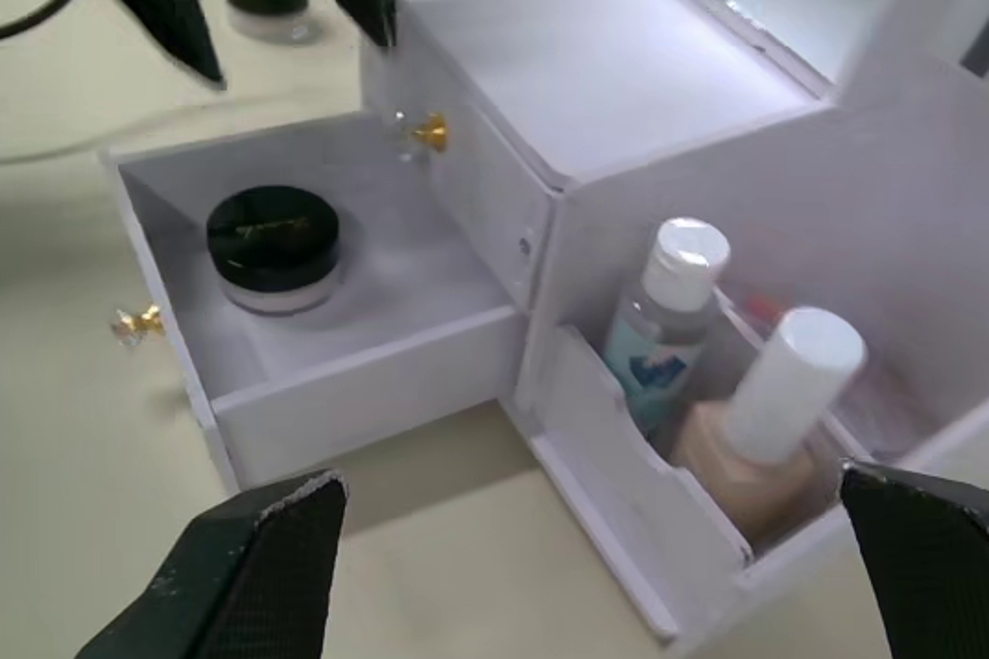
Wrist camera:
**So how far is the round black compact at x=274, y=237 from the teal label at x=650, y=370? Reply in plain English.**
Somewhere around 162 mm.

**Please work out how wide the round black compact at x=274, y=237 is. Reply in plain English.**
It measures about 50 mm.

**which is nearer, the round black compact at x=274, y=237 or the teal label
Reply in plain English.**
The teal label is in front.

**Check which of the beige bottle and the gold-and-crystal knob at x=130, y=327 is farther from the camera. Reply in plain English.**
Looks like the gold-and-crystal knob.

